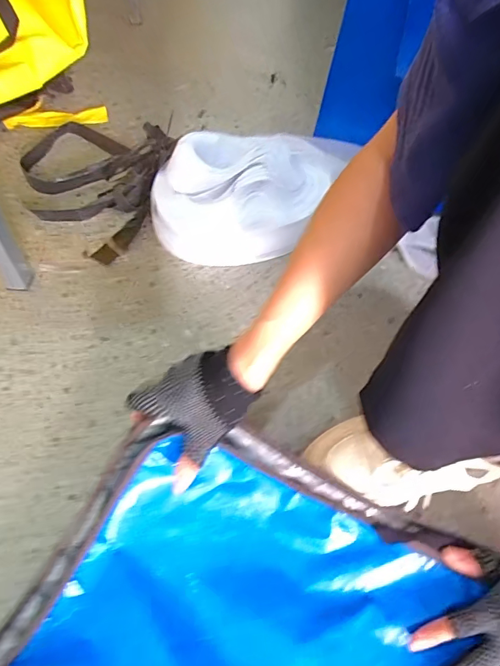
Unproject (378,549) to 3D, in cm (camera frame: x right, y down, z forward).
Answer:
(12.4, 21.1, 41.3)

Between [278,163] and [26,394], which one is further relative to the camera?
[278,163]

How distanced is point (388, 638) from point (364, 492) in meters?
0.125

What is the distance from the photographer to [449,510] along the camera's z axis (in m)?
0.460

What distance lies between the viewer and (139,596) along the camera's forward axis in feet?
1.261

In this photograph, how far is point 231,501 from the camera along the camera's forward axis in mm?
420

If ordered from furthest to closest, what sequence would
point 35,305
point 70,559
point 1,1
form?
point 1,1 → point 35,305 → point 70,559

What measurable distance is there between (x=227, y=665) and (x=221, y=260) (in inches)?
18.80

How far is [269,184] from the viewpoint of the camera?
610mm

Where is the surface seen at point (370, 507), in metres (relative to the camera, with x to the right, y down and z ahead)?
(0.118, 0.170, 0.416)

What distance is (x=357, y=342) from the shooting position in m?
0.578

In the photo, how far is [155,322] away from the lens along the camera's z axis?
1.904 feet

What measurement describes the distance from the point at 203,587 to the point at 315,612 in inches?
4.19

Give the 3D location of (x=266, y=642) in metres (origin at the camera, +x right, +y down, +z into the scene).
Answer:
(0.015, 0.277, 0.381)

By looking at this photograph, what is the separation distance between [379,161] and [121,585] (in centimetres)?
42.9

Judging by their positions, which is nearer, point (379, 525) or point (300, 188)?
point (379, 525)

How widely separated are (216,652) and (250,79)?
0.990 meters

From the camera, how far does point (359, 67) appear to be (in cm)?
70.8

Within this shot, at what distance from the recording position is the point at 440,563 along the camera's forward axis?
15.99 inches

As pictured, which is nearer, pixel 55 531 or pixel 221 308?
pixel 55 531

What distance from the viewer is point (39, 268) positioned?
24.56 inches

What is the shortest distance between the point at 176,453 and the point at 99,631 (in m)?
0.157

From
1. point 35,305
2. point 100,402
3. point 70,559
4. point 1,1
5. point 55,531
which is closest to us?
point 70,559
